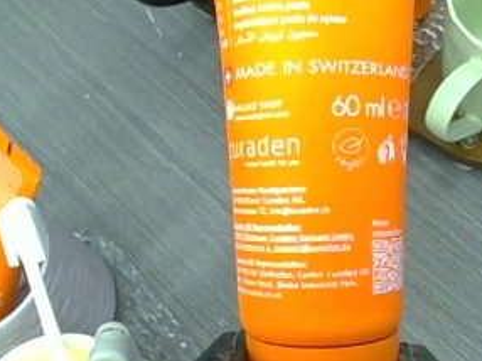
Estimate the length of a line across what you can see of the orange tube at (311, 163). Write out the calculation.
Actual size ≈ 3.0 cm
Endpoints: (230, 163), (405, 163)
Size in pixels = 405 - 230 = 175 px
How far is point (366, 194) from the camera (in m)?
0.122
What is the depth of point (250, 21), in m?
0.116
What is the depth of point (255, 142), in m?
0.121
